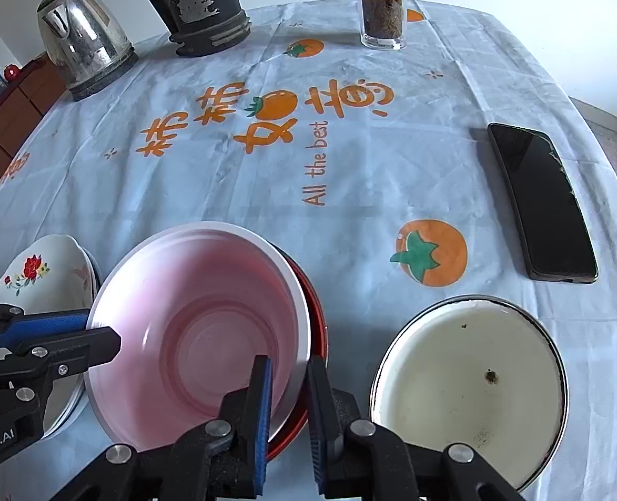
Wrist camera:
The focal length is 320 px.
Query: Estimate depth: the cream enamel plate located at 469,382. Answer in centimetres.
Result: 16.7 cm.
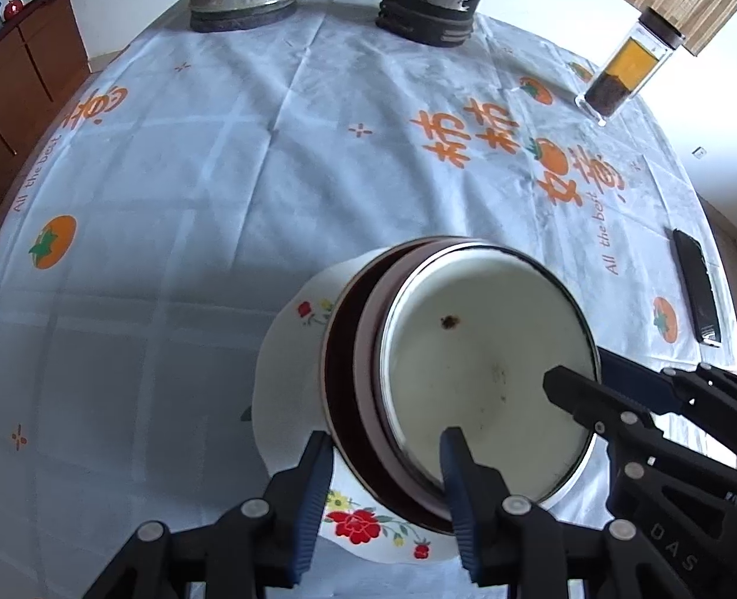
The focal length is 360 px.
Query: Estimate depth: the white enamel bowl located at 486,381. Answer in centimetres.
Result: 17.3 cm.
